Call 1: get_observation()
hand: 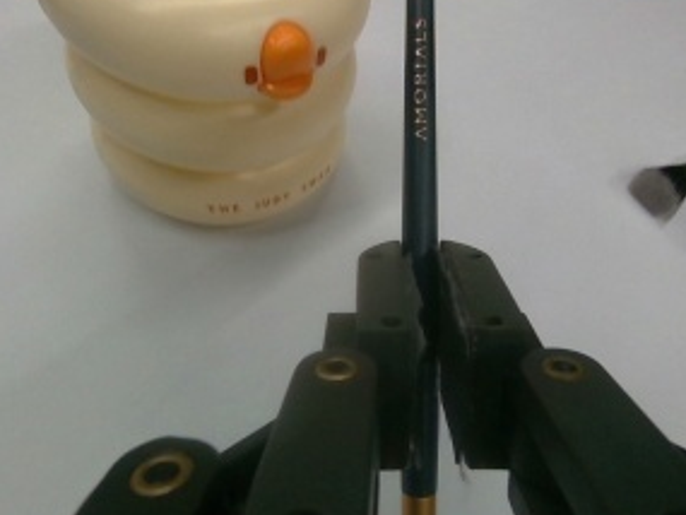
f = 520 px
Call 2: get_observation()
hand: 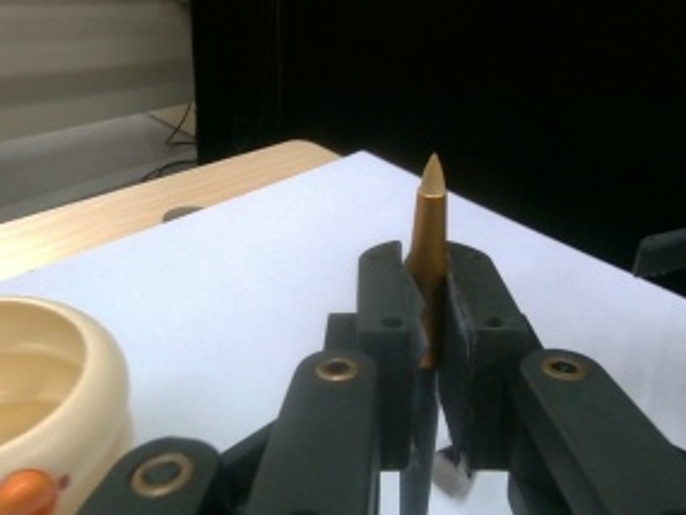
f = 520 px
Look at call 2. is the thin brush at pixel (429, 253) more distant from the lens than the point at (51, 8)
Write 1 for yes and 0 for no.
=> 0
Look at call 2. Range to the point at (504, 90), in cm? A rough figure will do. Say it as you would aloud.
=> one hundred four centimetres
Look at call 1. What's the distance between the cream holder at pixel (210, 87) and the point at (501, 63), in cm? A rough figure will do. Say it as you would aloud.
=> twenty-one centimetres
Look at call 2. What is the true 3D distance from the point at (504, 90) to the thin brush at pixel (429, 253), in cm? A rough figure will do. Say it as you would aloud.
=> one hundred five centimetres
